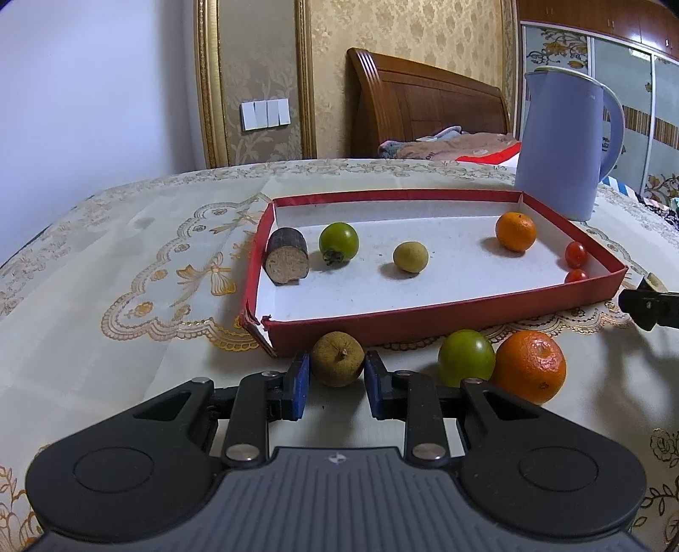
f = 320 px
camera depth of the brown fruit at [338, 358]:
144 mm.
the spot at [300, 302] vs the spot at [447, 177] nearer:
The spot at [300, 302].
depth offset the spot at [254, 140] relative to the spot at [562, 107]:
584 mm.
